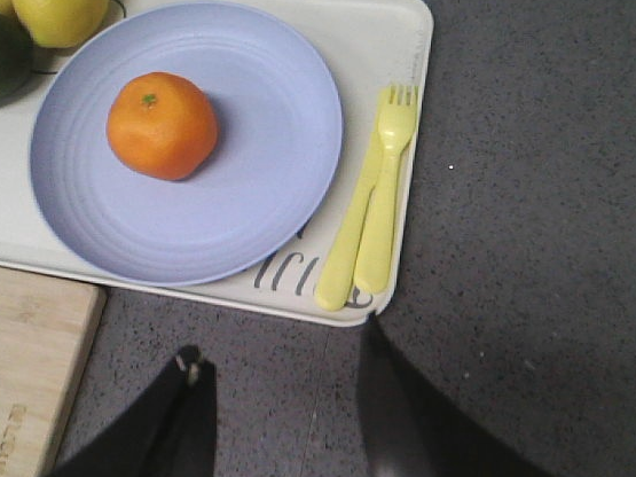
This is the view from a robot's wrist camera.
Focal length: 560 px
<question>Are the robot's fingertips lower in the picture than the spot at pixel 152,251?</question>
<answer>Yes.</answer>
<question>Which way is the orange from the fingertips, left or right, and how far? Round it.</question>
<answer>Left: 3 inches.</answer>
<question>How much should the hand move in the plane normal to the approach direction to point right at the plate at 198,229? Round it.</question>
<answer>Left: 2 inches and down: 3 inches.</answer>
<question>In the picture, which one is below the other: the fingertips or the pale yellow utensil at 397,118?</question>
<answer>The fingertips.</answer>
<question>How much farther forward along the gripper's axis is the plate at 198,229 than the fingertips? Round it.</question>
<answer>11 inches.</answer>
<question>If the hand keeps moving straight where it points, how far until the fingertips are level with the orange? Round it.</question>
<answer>10 inches.</answer>
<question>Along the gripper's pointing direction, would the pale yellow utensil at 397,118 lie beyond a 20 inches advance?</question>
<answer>No.</answer>
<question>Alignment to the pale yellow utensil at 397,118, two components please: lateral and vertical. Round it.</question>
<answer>Right: 3 inches and up: 0 inches.</answer>
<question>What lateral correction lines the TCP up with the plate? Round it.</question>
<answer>Left: 2 inches.</answer>
